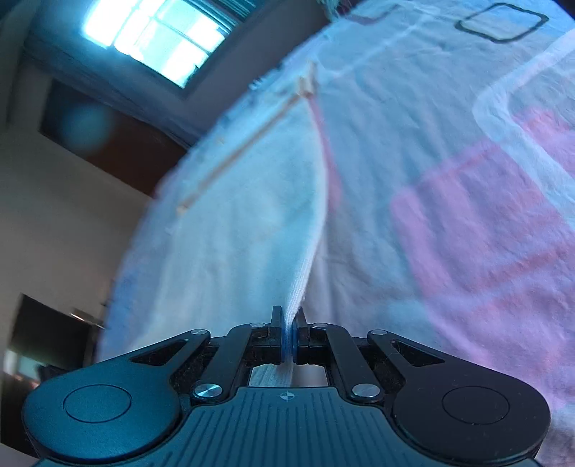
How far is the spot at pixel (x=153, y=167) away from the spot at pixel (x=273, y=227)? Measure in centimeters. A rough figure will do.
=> ~273 cm
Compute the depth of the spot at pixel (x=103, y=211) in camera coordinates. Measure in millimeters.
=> ~2366 mm
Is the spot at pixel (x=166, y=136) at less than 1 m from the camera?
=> nope
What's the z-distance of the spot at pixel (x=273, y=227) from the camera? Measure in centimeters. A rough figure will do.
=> ~29 cm
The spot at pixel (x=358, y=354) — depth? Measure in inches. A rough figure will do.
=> ~3 in
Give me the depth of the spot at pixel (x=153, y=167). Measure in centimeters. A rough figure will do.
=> ~250 cm
